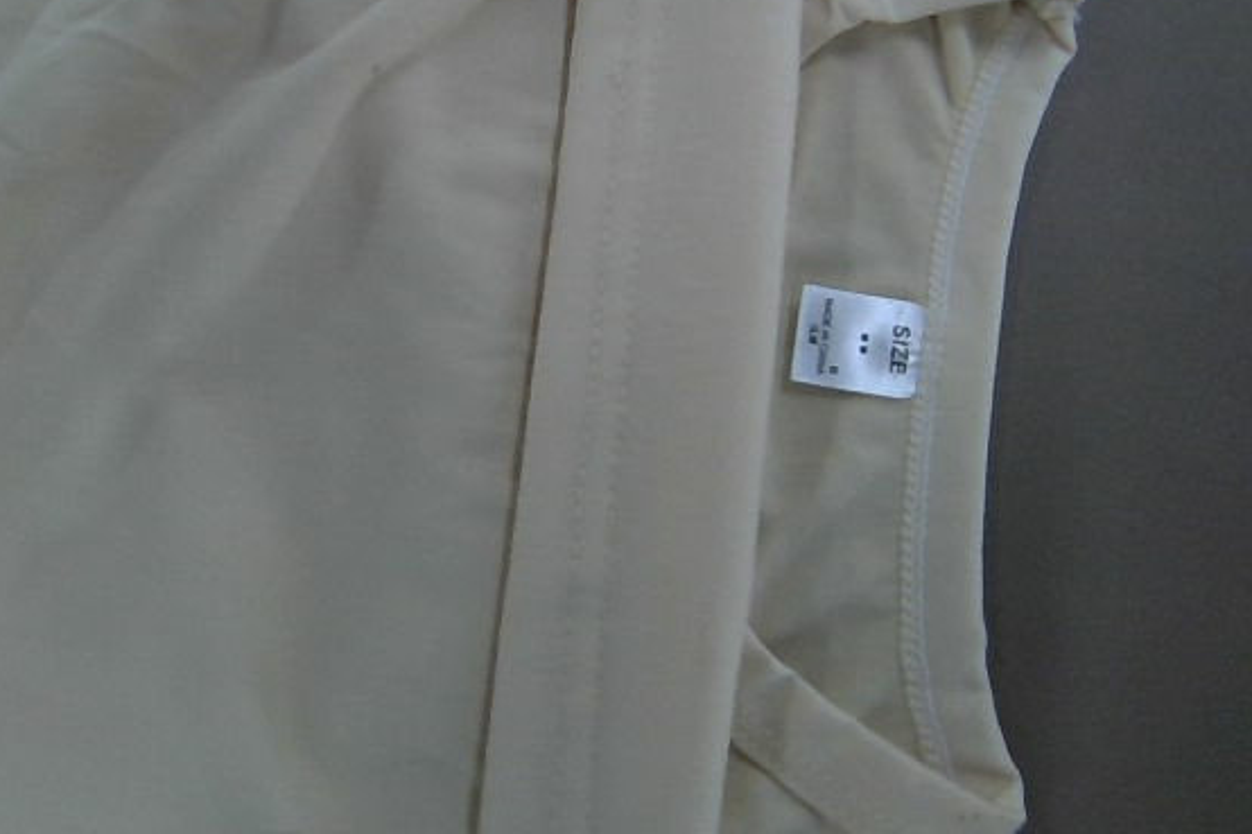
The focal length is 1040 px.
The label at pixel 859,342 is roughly 2.6 cm across.
